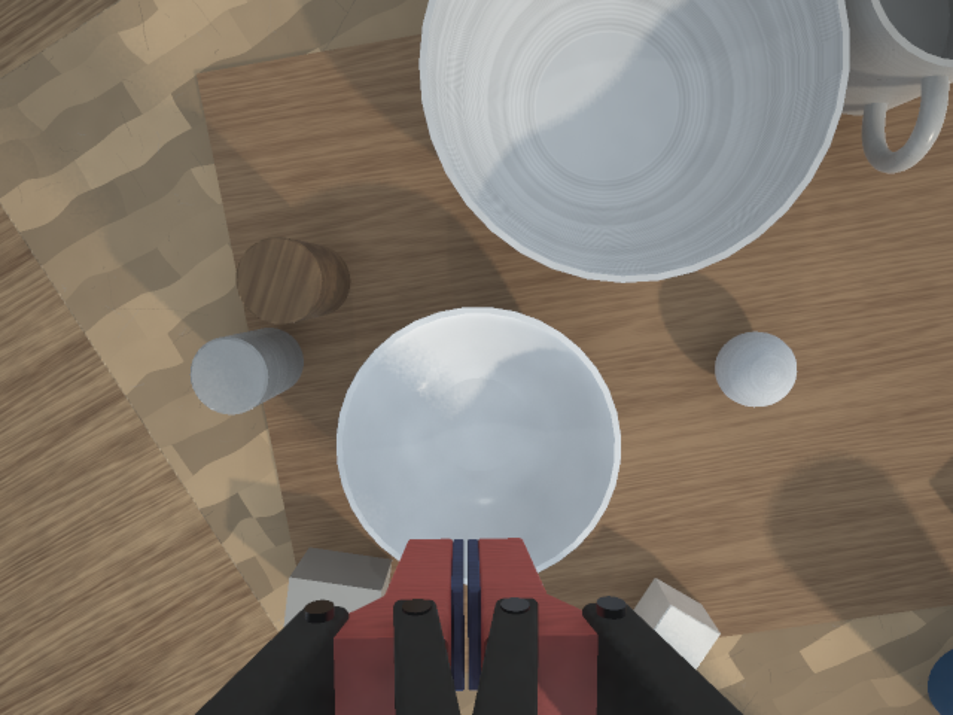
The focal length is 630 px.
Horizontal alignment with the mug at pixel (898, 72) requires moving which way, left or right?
right

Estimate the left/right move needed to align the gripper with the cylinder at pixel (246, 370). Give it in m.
Close to 0.103 meters left.

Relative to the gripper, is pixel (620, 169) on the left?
no

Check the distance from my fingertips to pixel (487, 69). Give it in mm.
Around 270 millimeters, I'd say.

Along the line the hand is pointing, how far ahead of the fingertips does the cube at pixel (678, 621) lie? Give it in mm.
192 millimeters more.

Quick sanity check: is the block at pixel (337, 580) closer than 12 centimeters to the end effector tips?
no

